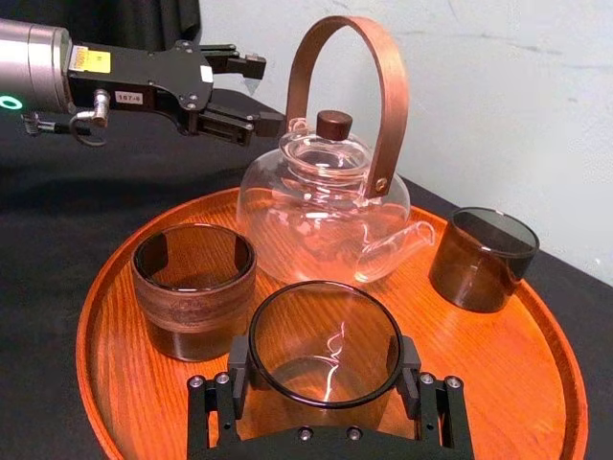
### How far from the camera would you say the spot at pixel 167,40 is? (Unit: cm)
86.6 cm, roughly.

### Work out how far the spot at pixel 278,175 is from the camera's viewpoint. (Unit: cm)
Depth: 28.0 cm.

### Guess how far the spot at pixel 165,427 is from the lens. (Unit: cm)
It's about 19.4 cm away.

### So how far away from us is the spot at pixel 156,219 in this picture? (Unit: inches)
13.0 in, roughly.

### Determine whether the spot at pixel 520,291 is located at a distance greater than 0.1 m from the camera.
Yes

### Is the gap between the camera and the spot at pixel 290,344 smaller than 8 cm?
No

